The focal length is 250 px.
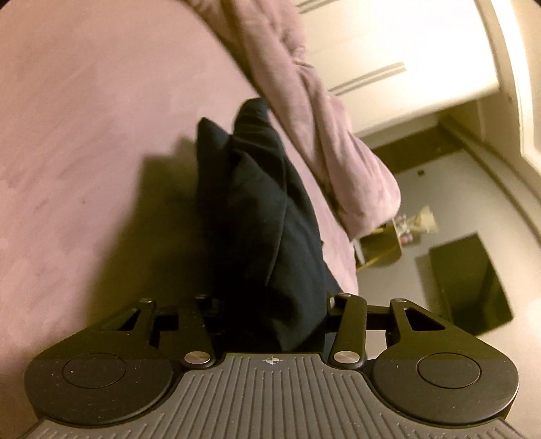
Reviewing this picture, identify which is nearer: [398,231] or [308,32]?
[308,32]

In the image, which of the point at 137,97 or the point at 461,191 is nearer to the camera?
the point at 137,97

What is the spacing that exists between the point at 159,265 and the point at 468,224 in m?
2.721

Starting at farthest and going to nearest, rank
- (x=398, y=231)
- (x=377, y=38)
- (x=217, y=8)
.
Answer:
(x=398, y=231)
(x=377, y=38)
(x=217, y=8)

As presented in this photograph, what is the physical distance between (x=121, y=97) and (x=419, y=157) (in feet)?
12.347

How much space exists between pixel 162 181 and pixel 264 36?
54.4 cm

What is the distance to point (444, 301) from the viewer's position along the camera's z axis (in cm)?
165.3

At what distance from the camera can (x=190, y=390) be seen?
0.048 m

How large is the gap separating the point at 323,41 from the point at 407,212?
199.5cm

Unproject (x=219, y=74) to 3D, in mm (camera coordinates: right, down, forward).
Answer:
(-115, -323, 477)

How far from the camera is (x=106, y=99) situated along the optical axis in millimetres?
197

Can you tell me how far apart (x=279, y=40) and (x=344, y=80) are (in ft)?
5.088

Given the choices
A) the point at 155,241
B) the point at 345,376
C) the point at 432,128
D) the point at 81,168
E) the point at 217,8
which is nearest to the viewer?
the point at 345,376

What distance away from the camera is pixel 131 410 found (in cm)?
3.7

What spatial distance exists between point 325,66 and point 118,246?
2178mm

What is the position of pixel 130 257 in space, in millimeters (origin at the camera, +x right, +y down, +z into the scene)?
(-117, 29, 184)

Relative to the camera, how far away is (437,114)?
3227mm

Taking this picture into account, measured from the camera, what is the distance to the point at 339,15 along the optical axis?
1469 mm

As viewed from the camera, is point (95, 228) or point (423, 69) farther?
point (423, 69)

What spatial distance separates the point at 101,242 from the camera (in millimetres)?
161

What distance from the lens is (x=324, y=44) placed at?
1675 millimetres

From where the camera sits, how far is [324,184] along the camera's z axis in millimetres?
843

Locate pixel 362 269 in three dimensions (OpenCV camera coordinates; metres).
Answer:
(0.911, 0.480, 2.418)
